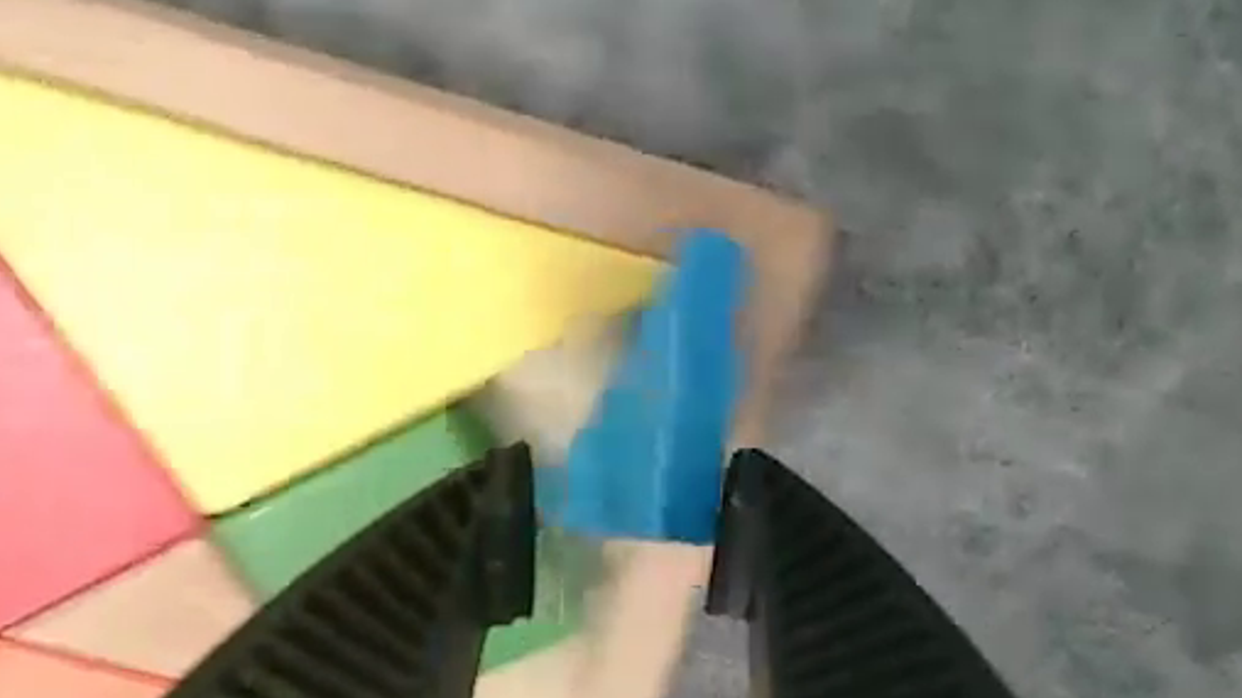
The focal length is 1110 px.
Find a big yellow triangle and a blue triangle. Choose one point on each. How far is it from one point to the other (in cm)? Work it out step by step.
Big yellow triangle: at (273, 309), depth ≈ 14.2 cm
Blue triangle: at (638, 476), depth ≈ 13.4 cm
Offset across the image ≈ 5.0 cm
Depth offset = 14.2 − 13.4 = 0.8 cm
Distance = √(offset across the image² + depth offset²) = √(5.0² + 0.8²) = 5.1 cm
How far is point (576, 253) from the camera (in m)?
0.138
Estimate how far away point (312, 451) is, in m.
0.149
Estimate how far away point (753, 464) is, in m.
0.132
